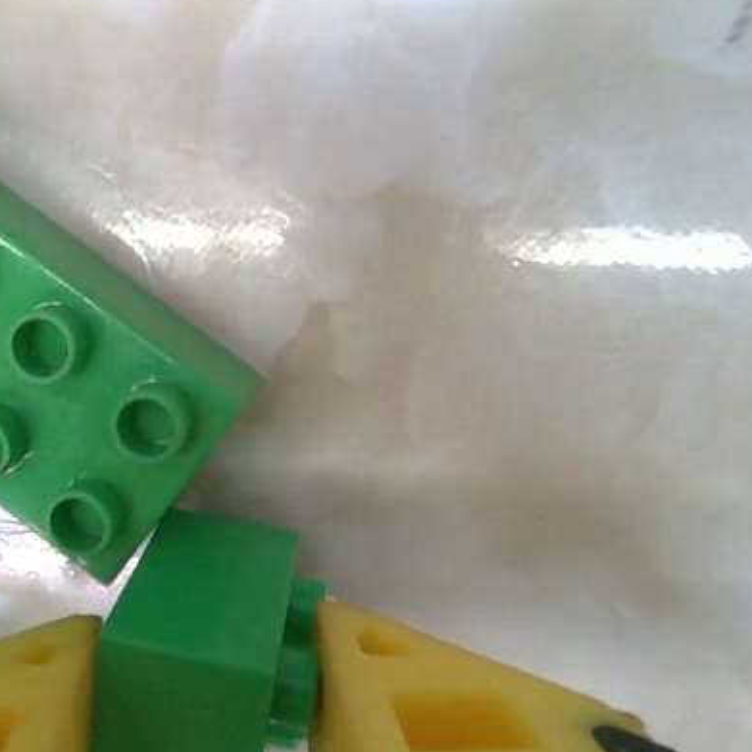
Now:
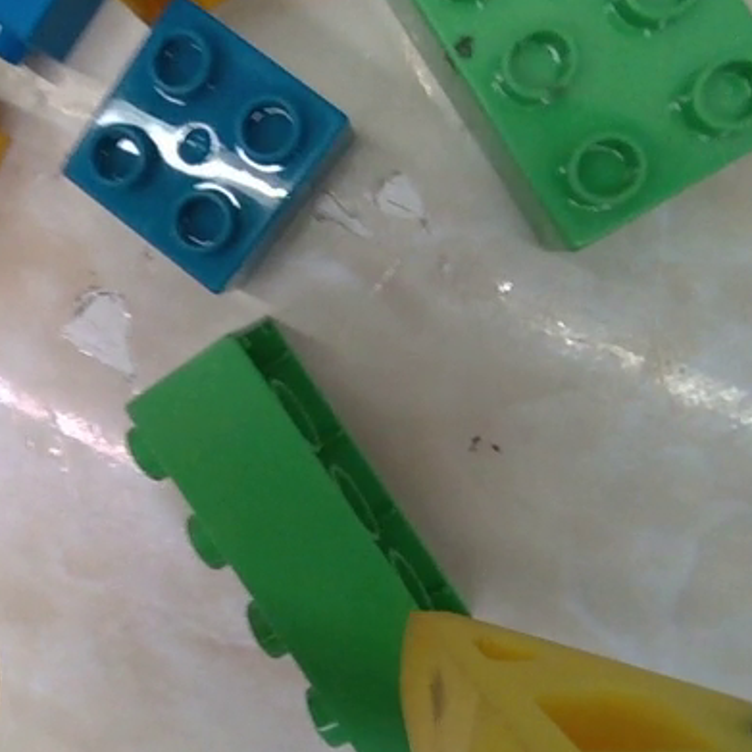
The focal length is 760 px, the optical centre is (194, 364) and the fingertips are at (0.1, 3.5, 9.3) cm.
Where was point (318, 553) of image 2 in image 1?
out of view
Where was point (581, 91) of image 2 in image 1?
[39, 444]
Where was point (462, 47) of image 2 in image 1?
out of view
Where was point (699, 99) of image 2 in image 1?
[123, 437]
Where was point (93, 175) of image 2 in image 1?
out of view
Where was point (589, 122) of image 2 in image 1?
[58, 471]
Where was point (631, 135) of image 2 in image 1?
[82, 488]
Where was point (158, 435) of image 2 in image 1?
out of view
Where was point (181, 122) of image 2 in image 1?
out of view
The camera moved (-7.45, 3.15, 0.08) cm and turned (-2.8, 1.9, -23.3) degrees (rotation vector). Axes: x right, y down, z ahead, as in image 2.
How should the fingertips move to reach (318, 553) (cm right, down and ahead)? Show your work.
Same point in image 1: out of view, so can't triangulate
Estimated depth ≈ 10.2 cm
Right of the camera = (x - centre x) * depth / focal length = (318 - 194) * 10.2 / 760 = 1.7 cm
Down from the camera = (y - centre y) * depth / focal length = (553 - 364) * 10.2 / 760 = 2.5 cm
Offset = (right, down, depth) - fingertips = (1.7, 2.5, 10.2) - (0.1, 3.5, 9.3) = (1.6, -1.0, 0.9) cm
Between the fingers? maybe
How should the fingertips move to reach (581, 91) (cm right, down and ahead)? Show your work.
Same point in image 1: (39, 444)
Lens distortion: small
With the camera's turn undone = (39, 444) rotated by (2.8, -1.9, 23.3) degrees = (2, 335)
Shift in x = 2 - 581 = -579 px
Pixels from centre = 2 - 194 = -192 px
Depth = (focal length * move right - pixels from centre * move ahead) / shift = (760 * (-7.45) - (-192) * 0.08) / (-579) = (-5662 - (-15.36)) / (-579) = -5646.64 / (-579) = 9.8 cm
Right of the camera = (x - centre x) * depth / focal length = (581 - 194) * 9.8 / 760 = 5.0 cm
Down from the camera = (y - centre y) * depth / focal length = (91 - 364) * 9.8 / 760 = -3.5 cm
Offset = (right, down, depth) - fingertips = (5.0, -3.5, 9.8) - (0.1, 3.5, 9.3) = (4.9, -7.0, 0.5) cm
Between the fingers? no
